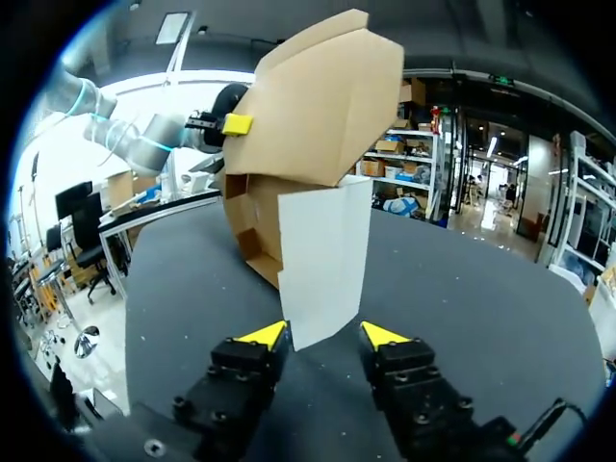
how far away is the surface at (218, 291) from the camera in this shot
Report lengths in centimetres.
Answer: 23.2 centimetres
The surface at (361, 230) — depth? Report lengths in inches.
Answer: 6.2 inches
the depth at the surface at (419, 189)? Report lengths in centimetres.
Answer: 241.5 centimetres
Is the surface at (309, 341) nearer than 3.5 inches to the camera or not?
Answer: No
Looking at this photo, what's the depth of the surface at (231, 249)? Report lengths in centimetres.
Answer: 34.8 centimetres
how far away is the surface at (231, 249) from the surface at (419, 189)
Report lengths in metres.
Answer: 2.658 metres
